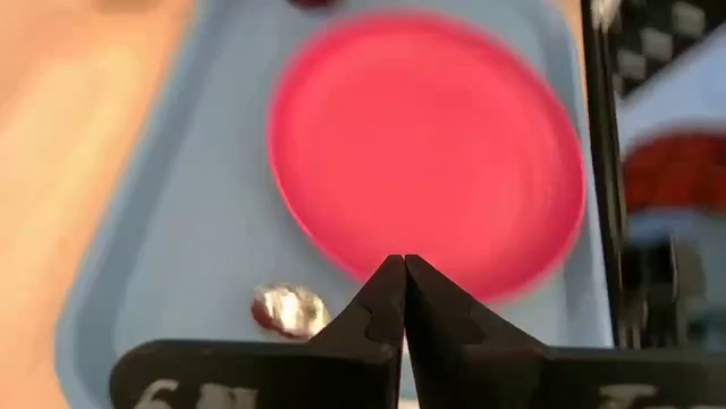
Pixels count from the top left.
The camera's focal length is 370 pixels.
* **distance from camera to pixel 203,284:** 261mm
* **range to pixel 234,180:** 291mm
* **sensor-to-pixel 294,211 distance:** 254mm
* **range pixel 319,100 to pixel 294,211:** 105mm
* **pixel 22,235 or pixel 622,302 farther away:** Pixel 622,302
